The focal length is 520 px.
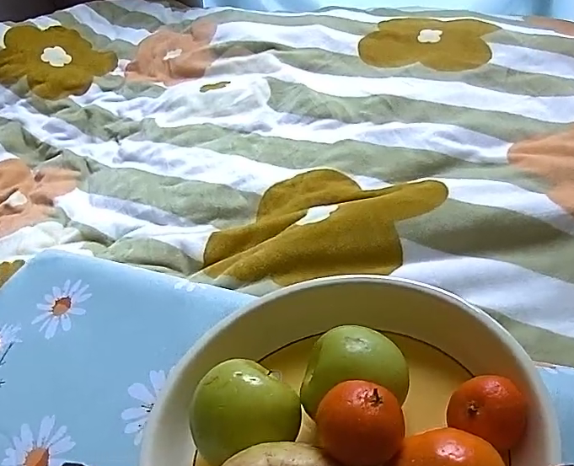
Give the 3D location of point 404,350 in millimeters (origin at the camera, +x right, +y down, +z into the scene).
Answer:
(65, 64, 278)

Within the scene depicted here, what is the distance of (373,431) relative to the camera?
0.185m

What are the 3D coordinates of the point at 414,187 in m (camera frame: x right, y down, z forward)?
(0.157, -0.060, 0.634)

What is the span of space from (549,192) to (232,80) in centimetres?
63.9

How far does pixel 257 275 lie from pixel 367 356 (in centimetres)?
38.3

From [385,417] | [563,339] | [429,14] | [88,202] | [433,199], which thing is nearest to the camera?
[385,417]

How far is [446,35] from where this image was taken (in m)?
0.942

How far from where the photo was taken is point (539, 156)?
66.7 centimetres

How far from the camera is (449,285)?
0.535 meters

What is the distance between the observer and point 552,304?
1.629ft

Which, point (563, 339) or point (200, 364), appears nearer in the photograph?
point (200, 364)

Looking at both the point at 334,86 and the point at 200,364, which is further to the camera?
the point at 334,86

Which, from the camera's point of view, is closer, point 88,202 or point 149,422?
point 149,422

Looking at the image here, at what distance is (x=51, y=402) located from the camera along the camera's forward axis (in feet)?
1.030

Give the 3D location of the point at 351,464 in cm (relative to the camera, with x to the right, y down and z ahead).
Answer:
(2.5, 9.0, 18.7)

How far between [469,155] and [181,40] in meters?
0.804

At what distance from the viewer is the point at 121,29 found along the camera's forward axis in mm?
1303

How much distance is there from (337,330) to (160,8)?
139.9 centimetres

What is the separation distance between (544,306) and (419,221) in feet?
0.567

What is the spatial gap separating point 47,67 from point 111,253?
662 mm

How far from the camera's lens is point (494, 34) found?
913 mm

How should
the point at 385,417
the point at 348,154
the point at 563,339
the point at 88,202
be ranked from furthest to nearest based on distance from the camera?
1. the point at 88,202
2. the point at 348,154
3. the point at 563,339
4. the point at 385,417

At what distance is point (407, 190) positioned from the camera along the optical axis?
63.4 cm
